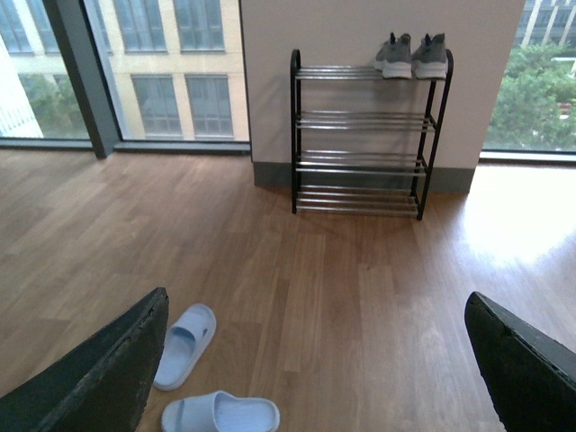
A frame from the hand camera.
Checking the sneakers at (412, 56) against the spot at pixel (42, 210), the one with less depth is the sneakers at (412, 56).
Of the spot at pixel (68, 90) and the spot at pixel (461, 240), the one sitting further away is the spot at pixel (68, 90).
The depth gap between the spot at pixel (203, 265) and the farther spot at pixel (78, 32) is 0.50 m.
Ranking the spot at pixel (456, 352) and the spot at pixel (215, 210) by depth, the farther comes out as the spot at pixel (215, 210).
